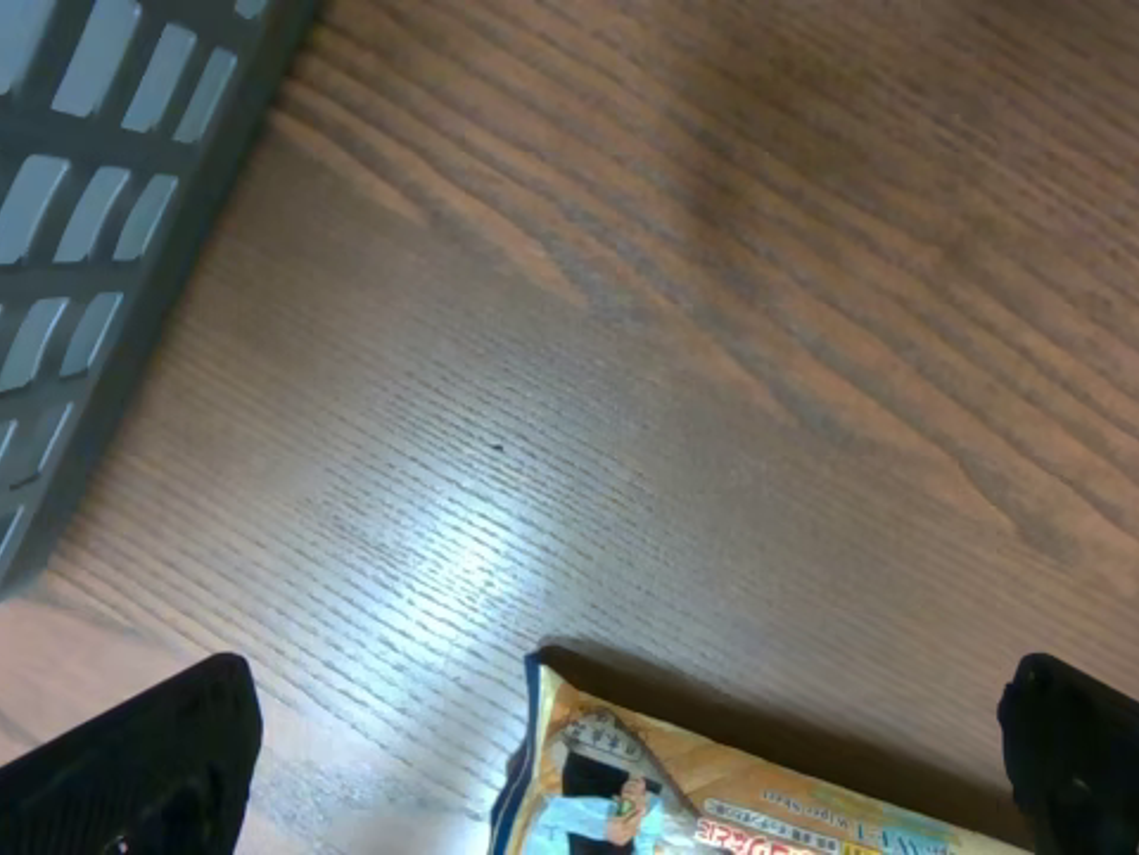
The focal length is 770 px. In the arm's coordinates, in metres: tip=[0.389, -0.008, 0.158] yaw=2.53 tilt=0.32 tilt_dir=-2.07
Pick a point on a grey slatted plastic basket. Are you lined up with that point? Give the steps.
Grey slatted plastic basket: pixel (60, 115)
Spot straight below the gripper: (637, 461)
Offset right in the image ≈ -0.117 m
Offset up in the image ≈ 0.087 m
Image right, in the arm's axes = (cos(yaw), sin(yaw)) = (cos(2.53), sin(2.53)) = (-0.819, 0.574)
Image up, in the arm's axes = (-sin(yaw), cos(yaw)) = (-0.574, -0.819)
Move = offset right * image right + offset up * image up = -0.117 * (-0.819, 0.574) + 0.087 * (-0.574, -0.819) = (0.046, -0.138) m
Goal = tip + move = (0.389, -0.008) + (0.046, -0.138) = (0.435, -0.146) m
Length of the move = sqrt(0.046^2 + (-0.138)^2) = 0.145 m
Lined up (within 0.02 m)? 0.145 >= 0.02, so no
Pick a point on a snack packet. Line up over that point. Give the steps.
Snack packet: pixel (625, 784)
Spot straight below the gripper: (637, 461)
Offset right in the image ≈ -0.002 m
Offset up in the image ≈ -0.098 m
Image right, in the arm's axes = (cos(yaw), sin(yaw)) = (cos(2.53), sin(2.53)) = (-0.819, 0.574)
Image up, in the arm's axes = (-sin(yaw), cos(yaw)) = (-0.574, -0.819)
Move = offset right * image right + offset up * image up = -0.002 * (-0.819, 0.574) + (-0.098) * (-0.574, -0.819) = (0.058, 0.079) m
Goal = tip + move = (0.389, -0.008) + (0.058, 0.079) = (0.447, 0.071) m
Length of the move = sqrt(0.058^2 + 0.079^2) = 0.098 m
Lined up before moving (within 0.02 m)? 0.098 >= 0.02, so no
